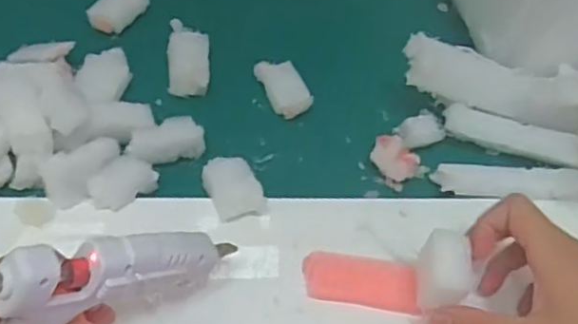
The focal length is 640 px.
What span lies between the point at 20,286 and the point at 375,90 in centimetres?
33.8

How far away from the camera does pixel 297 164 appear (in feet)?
1.574

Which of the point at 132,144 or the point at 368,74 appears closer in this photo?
the point at 132,144

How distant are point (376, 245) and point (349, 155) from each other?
8.7 cm

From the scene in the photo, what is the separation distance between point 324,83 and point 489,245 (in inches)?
8.34

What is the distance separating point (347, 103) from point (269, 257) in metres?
0.163

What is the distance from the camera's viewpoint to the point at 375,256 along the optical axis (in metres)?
0.420

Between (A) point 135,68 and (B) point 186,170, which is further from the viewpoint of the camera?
(A) point 135,68

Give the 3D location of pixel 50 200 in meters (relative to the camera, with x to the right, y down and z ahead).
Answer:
(-0.158, 0.026, 0.419)

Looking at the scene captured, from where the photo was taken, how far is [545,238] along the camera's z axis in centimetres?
35.9

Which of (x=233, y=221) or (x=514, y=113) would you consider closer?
(x=233, y=221)

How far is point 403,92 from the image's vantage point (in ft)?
1.731

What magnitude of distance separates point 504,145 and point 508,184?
0.136 feet

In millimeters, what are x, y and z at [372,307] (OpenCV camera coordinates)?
(51, 90, 397)

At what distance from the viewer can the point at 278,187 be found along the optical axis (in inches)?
18.24

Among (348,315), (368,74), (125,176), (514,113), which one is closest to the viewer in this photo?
(348,315)

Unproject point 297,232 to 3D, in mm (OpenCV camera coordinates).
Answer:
(5, 47, 429)

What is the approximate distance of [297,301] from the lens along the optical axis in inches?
15.68

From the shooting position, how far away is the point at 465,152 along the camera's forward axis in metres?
0.500

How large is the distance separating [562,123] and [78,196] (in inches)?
13.73

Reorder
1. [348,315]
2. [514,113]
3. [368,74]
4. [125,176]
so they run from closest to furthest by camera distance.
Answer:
[348,315]
[125,176]
[514,113]
[368,74]

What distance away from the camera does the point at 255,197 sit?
429 mm

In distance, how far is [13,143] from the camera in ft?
1.382
